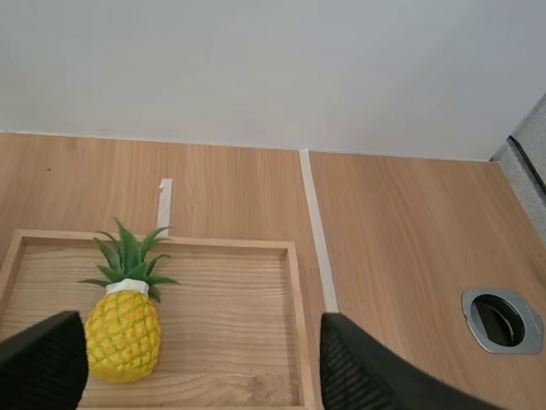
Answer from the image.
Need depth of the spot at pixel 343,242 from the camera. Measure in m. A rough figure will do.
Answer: 0.45 m
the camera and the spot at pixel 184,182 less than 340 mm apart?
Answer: No
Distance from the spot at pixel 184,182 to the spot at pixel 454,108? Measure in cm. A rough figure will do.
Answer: 32 cm
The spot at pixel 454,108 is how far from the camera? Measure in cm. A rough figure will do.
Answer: 50 cm
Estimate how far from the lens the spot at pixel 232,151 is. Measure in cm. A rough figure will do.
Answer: 51 cm
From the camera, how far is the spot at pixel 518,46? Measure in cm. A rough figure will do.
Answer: 44 cm
